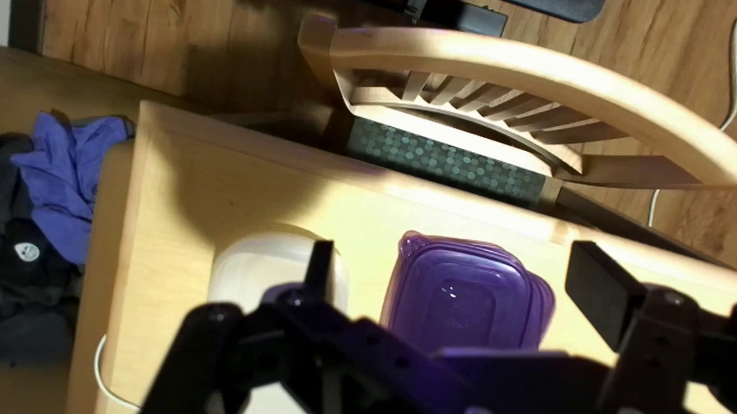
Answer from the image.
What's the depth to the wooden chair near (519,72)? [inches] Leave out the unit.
15.2
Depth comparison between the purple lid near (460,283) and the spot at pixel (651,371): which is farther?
purple lid near (460,283)
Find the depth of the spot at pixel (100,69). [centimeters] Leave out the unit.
118.3
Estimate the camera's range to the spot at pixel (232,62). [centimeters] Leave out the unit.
116.5
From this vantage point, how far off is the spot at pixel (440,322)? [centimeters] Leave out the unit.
52.4
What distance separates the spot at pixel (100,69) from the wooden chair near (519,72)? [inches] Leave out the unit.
47.5
